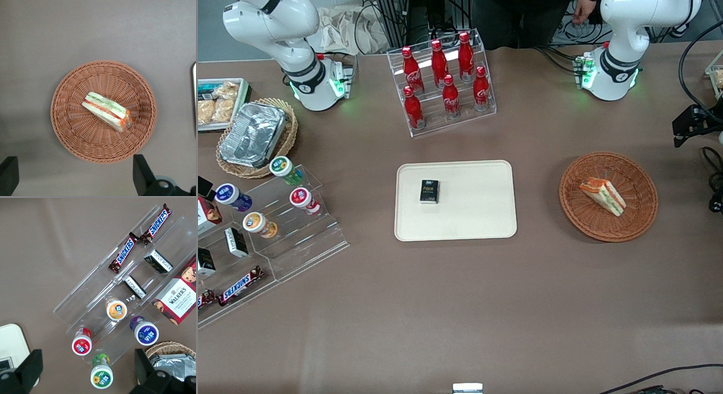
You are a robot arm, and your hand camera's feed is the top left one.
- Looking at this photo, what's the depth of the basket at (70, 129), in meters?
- 0.589m or so.
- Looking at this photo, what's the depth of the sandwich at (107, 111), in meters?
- 0.505m or so.
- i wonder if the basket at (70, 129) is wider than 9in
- Yes
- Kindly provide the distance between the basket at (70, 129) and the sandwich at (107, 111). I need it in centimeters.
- Around 15.1cm, point to point.
